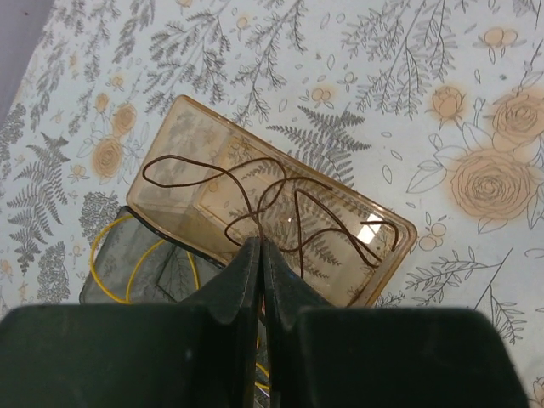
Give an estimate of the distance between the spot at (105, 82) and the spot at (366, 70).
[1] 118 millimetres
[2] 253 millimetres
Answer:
2
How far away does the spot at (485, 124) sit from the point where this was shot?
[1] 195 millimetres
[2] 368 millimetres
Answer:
1
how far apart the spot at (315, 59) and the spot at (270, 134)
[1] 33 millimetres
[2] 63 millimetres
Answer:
2
